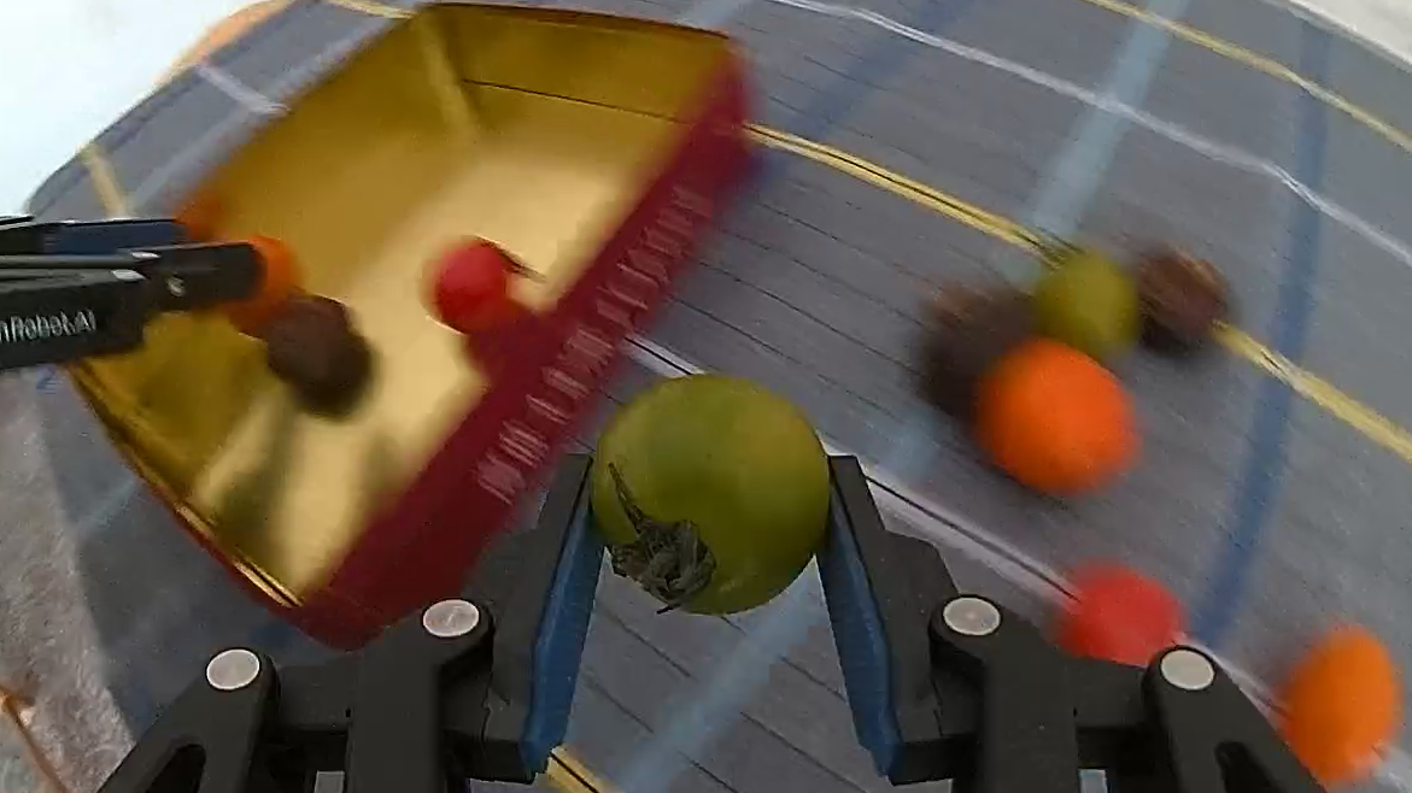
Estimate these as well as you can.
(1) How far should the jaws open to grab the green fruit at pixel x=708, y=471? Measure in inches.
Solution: 1.3 in
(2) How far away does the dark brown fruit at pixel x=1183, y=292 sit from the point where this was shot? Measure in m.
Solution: 0.196 m
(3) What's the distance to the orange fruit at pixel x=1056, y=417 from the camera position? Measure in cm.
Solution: 16.7 cm
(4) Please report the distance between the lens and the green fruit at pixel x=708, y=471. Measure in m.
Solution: 0.097 m
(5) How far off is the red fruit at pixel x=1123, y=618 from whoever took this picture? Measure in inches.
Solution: 5.3 in
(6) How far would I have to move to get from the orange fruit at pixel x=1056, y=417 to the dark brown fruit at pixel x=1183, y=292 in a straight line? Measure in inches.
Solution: 2.9 in
